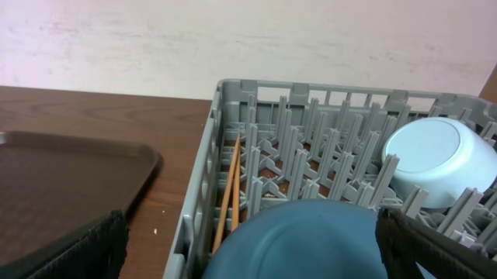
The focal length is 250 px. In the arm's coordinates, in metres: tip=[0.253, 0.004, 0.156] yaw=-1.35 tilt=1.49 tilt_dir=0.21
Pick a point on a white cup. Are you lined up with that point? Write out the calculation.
White cup: pixel (447, 163)
Spot straight below the gripper: below the picture
Error right in the picture ≈ 0.225 m
Error up in the picture ≈ 0.161 m
Picture right, in the arm's axes = (cos(yaw), sin(yaw)) = (cos(-1.35), sin(-1.35)) = (0.219, -0.976)
Picture up, in the arm's axes = (-sin(yaw), cos(yaw)) = (0.976, 0.219)
Move = error right · picture right + error up · picture up = 0.225 · (0.219, -0.976) + 0.161 · (0.976, 0.219) = (0.206, -0.184) m
Target = tip + move = (0.253, 0.004) + (0.206, -0.184) = (0.459, -0.180) m
Distance to move = √(0.206² + (-0.184)²) = 0.276 m
Lined up (within 0.02 m)? 0.276 ≥ 0.02, so no
